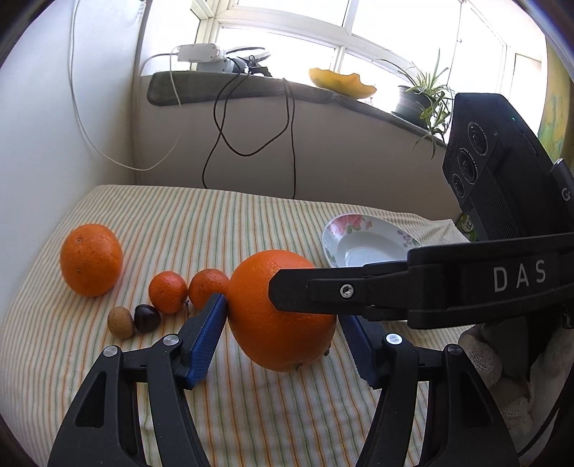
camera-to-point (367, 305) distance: 6.1 centimetres
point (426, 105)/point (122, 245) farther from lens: point (426, 105)
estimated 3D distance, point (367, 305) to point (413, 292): 2.2 centimetres
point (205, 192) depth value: 31.7 centimetres
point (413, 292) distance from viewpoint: 4.1 centimetres
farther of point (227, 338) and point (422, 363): point (227, 338)
